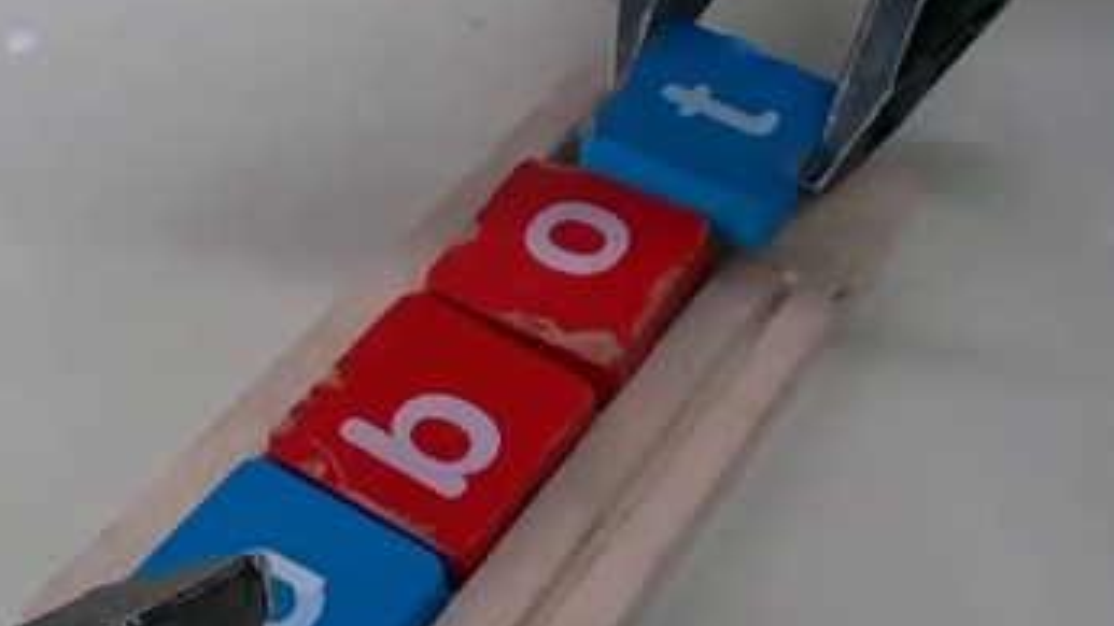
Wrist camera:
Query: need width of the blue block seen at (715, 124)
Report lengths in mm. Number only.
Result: 30
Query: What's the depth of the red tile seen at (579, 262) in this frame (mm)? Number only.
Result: 178
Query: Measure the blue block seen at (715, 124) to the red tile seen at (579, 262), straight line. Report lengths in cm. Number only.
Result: 3.4
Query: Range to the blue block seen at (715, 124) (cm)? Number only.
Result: 19.1
